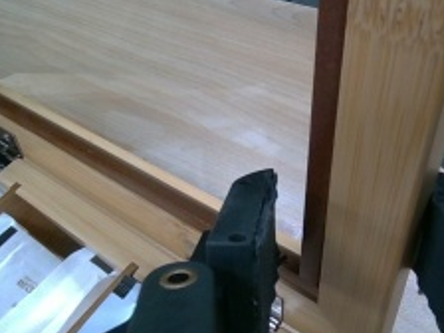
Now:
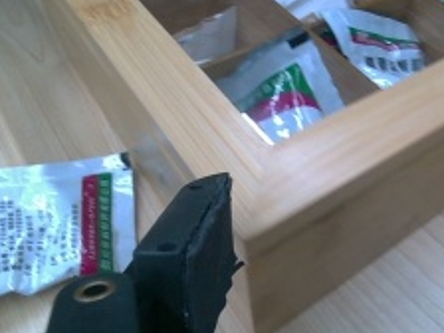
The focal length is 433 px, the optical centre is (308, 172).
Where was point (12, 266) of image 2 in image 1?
out of view
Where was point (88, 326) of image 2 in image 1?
on the gripper
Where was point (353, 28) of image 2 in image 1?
out of view
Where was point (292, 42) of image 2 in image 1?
out of view
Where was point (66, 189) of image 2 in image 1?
out of view
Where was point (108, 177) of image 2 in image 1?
out of view
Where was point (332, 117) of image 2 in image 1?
out of view
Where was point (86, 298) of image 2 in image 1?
on the gripper
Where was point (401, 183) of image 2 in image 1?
out of view
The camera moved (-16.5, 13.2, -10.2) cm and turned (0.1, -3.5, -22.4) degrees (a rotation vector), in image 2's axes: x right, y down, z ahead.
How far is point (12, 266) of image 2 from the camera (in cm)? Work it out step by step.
Same point in image 1: out of view, so can't triangulate
Depth ≈ 17.7 cm
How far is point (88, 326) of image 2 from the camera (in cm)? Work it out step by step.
Same point in image 1: it moves with the camera, so can't triangulate
Depth ≈ 5.7 cm
